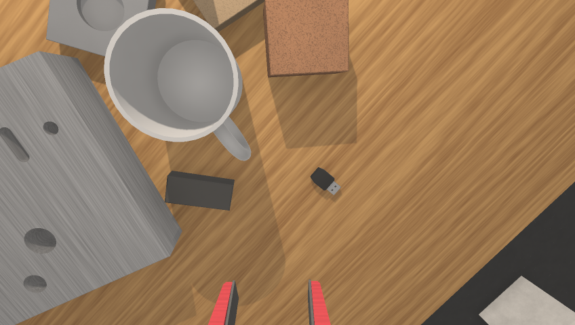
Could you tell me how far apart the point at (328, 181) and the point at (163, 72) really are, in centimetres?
19.4

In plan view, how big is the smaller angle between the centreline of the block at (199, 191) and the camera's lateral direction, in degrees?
11

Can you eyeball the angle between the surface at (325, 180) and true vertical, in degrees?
90

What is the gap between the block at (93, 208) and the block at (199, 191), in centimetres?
0.8

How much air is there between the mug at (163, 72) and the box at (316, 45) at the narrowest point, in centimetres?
2.5

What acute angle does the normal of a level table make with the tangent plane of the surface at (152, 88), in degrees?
0

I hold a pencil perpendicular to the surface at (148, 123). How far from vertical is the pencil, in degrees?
90

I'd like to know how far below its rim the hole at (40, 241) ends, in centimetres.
2.4

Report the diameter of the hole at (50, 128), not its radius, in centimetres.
1.1

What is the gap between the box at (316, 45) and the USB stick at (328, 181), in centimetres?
9.5

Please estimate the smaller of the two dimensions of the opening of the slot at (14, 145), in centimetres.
0.9

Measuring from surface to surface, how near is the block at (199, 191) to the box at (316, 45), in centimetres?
10.9

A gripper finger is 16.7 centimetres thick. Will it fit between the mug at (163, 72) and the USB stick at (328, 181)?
no

